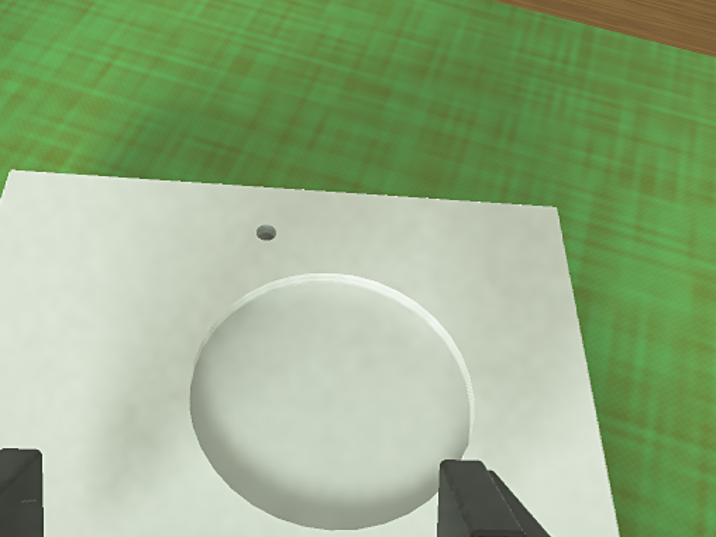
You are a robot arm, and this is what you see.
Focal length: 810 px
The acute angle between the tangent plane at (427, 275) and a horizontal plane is 0°.
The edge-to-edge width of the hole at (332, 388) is 0.054 meters.
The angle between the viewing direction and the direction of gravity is 37°.
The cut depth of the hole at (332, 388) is 0.003 meters.
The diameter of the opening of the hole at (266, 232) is 0.004 meters.
